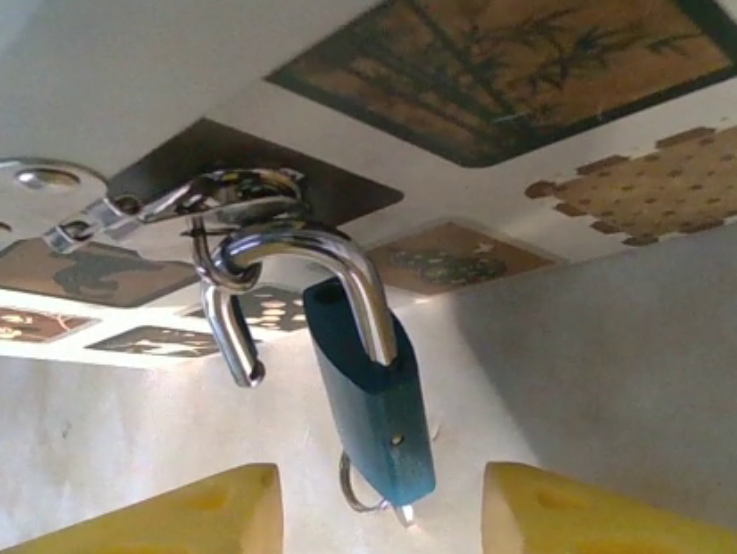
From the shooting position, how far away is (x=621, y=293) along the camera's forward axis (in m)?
0.098

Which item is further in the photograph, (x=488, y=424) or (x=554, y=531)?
(x=488, y=424)

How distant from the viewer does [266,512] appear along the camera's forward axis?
0.084 meters

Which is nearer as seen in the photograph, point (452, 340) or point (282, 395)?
point (452, 340)

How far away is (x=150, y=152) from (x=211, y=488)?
4.1 centimetres

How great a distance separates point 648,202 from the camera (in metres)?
0.082

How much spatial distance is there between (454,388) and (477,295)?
0.016 meters

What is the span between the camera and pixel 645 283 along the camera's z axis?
0.315 ft

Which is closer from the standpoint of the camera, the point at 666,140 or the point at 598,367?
the point at 666,140

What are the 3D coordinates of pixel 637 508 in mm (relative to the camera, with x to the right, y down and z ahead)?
(29, 25, 77)

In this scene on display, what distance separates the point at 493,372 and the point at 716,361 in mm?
34

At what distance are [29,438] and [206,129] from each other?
0.218 m

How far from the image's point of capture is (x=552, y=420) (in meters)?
0.103

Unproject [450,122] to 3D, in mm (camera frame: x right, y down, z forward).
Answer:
(7, -14, 62)

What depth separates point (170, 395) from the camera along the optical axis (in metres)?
0.181

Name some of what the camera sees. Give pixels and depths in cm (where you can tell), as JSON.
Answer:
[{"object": "key", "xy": [363, 490]}, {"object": "padlock", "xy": [372, 406], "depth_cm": 8.7}, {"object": "metal hasp", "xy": [168, 204], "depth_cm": 7.3}]

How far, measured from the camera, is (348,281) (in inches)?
3.04

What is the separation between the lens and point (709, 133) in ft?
0.216
